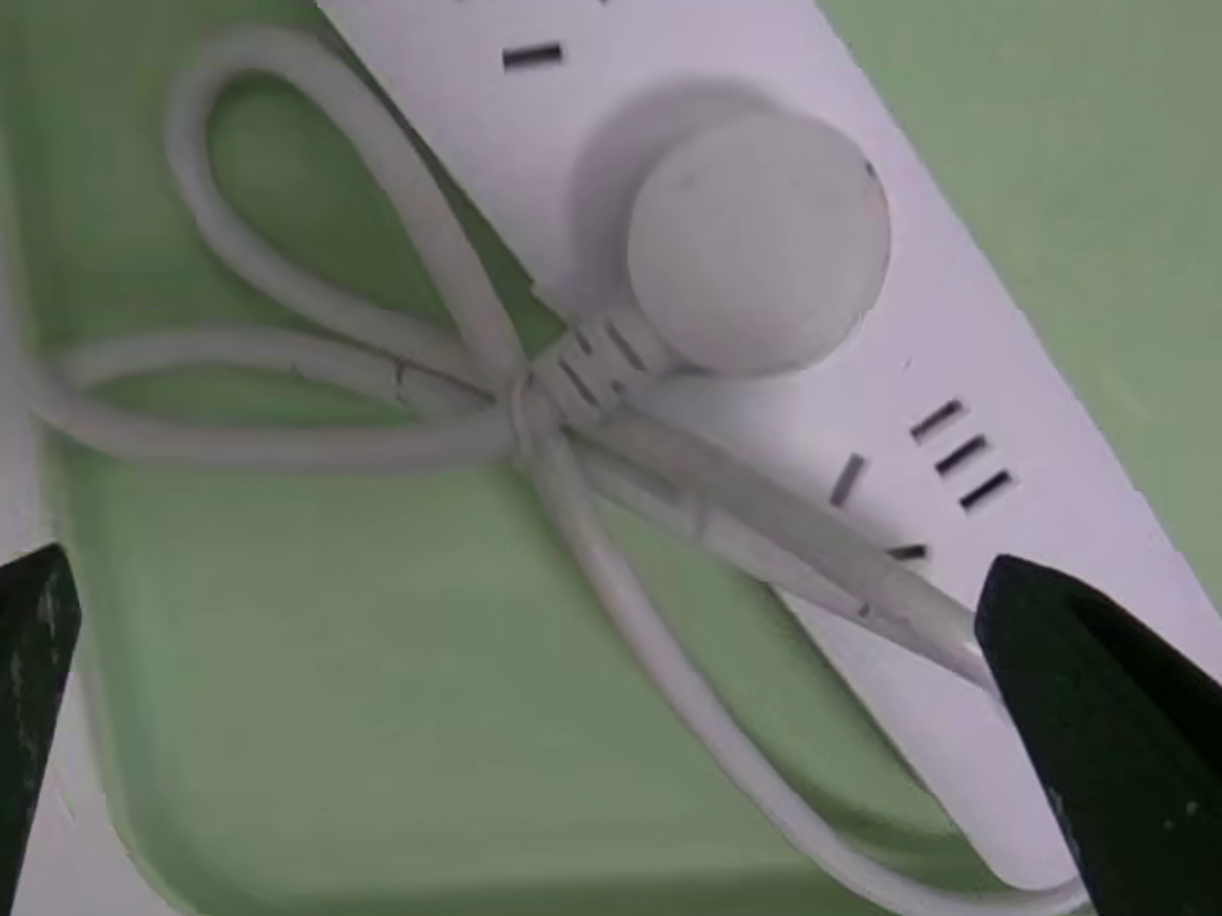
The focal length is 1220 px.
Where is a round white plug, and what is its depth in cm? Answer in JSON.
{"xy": [756, 240], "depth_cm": 14.4}
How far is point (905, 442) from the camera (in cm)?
16.7
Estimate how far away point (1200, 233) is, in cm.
18.5
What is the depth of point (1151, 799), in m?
0.093
